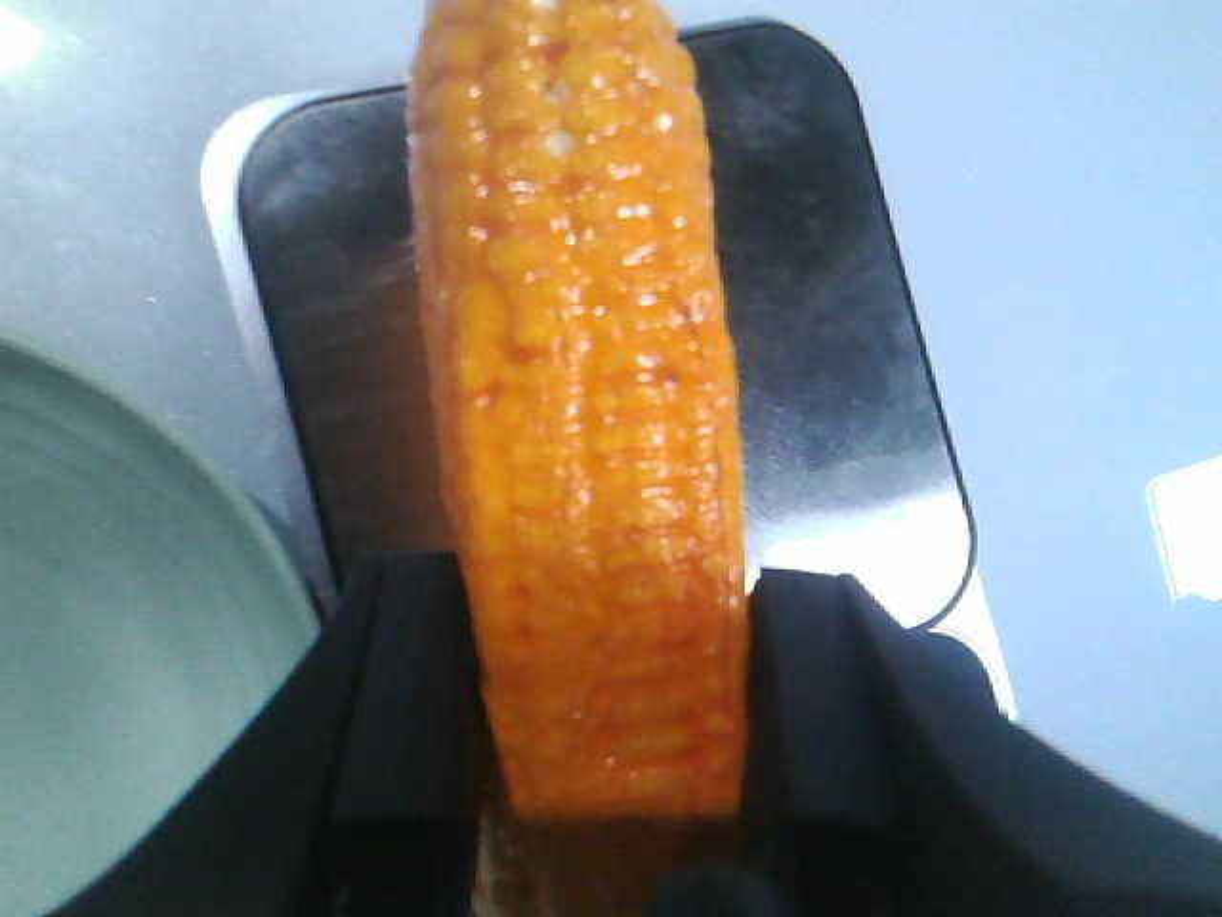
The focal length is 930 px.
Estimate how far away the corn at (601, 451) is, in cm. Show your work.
Actual span ≈ 3.2 cm
Edge pixels: (442, 466), (739, 439)
Apparent span = √((739 − 442)² + (466 − 439)²) = 298 px
Distance = focal length × actual span / apparent span = 930 × 3.2 / 298 = 10.0 cm
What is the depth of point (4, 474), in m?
0.190
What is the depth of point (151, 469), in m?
0.190
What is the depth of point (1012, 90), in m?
0.269
